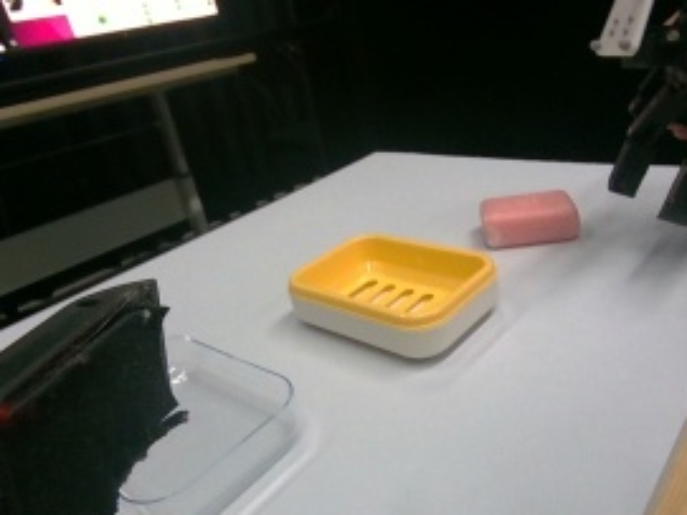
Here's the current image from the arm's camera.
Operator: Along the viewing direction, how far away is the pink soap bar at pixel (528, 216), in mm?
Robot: 445 millimetres
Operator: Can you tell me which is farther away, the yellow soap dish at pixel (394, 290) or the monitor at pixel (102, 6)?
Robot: the monitor
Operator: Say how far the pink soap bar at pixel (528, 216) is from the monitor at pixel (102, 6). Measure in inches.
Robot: 68.9 inches
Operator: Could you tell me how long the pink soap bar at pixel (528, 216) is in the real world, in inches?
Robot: 3.1 inches
